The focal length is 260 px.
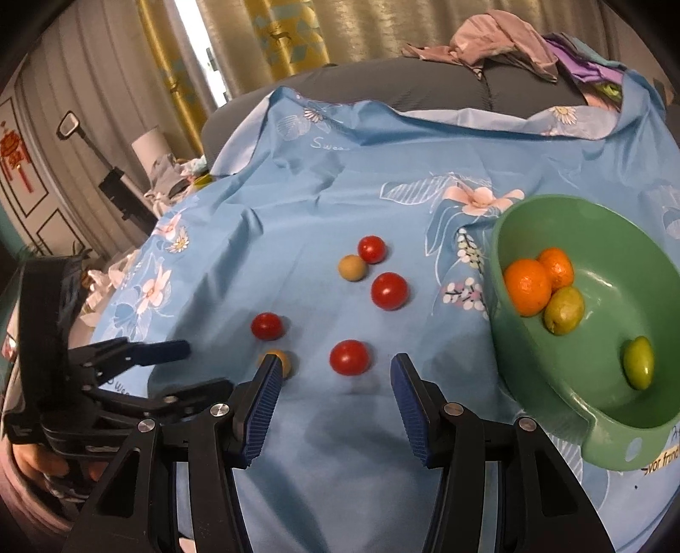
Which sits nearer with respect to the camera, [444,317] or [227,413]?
[227,413]

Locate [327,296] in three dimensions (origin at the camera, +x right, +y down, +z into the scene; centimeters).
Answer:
(-1.1, 0.4, 25.0)

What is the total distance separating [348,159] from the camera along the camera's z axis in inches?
17.83

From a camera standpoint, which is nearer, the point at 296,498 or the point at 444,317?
the point at 296,498

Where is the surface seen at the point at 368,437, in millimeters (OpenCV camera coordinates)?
(19, 94, 149)

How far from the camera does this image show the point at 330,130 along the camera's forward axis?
0.507 meters

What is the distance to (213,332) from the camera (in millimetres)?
252

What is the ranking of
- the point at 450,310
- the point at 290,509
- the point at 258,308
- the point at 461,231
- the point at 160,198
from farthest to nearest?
the point at 160,198, the point at 258,308, the point at 461,231, the point at 450,310, the point at 290,509

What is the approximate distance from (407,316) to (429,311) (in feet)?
0.063

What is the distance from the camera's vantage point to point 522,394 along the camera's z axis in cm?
11.8

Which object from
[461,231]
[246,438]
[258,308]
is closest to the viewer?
[246,438]

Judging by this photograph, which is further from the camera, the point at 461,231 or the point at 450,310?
the point at 461,231

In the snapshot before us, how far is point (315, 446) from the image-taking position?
153 mm

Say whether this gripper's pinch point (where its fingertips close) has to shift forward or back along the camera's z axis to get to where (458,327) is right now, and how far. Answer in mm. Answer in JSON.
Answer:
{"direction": "forward", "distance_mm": 34}

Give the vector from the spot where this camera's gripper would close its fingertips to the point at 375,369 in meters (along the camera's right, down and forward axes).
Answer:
(0.026, 0.021, 0.057)

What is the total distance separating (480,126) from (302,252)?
0.452 metres

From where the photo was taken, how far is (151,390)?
0.181 metres

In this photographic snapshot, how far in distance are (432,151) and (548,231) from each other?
318 millimetres

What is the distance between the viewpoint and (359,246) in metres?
0.258

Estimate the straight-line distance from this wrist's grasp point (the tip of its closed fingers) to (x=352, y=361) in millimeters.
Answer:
51

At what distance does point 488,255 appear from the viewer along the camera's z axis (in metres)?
0.205

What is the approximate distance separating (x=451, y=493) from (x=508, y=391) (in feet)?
0.424

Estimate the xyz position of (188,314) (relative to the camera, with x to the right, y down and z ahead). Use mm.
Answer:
(-159, 23, 244)

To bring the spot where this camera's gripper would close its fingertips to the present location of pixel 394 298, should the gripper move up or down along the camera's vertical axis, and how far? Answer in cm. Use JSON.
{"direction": "up", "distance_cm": 3.1}

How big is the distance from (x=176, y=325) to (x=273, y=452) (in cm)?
16.4

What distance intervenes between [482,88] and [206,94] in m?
0.997

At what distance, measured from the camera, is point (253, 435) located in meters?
0.068
